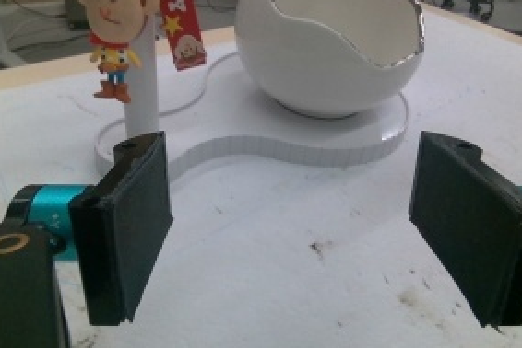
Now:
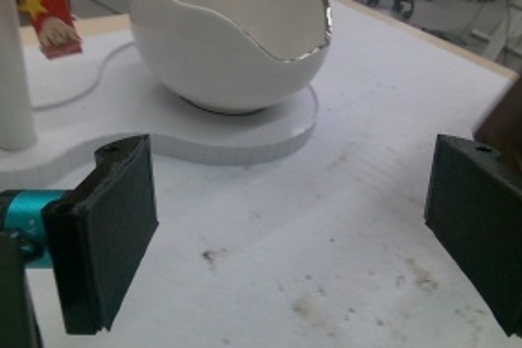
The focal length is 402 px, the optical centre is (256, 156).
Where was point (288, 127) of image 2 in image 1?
[381, 131]
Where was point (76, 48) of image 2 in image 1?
[201, 60]
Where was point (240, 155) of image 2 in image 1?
[337, 157]
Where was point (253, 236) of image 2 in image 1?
[355, 231]
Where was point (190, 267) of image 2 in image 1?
[301, 257]
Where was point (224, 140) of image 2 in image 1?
[322, 143]
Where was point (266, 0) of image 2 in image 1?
[357, 10]
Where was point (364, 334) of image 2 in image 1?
[472, 328]
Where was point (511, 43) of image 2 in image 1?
out of view
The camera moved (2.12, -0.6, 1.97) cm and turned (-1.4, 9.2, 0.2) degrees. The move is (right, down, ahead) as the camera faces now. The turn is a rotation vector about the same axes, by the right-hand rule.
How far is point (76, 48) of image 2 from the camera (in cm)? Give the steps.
Match in image 1: (201, 60)
Lens distortion: small
Corrected for the turn = (201, 60) rotated by (1.4, -9.2, -0.2) degrees = (132, 46)
Shift in x = 132 - 76 = 56 px
Pixels from centre = 132 - 256 = -124 px
Depth = (focal length * move right - pixels from centre * move ahead) / shift = (402 * 2.12 - (-124) * 1.97) / 56 = (852.24 - (-244.28)) / 56 = 1096.52 / 56 = 19.6 cm
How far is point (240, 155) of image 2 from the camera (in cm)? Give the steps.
Match in image 1: (337, 157)
Lens distortion: small
Corrected for the turn = (337, 157) rotated by (1.4, -9.2, -0.2) degrees = (271, 147)
Shift in x = 271 - 240 = 31 px
Pixels from centre = 271 - 256 = 15 px
Depth = (focal length * move right - pixels from centre * move ahead) / shift = (402 * 2.12 - 15 * 1.97) / 31 = (852.24 - 29.55) / 31 = 822.69 / 31 = 26.5 cm
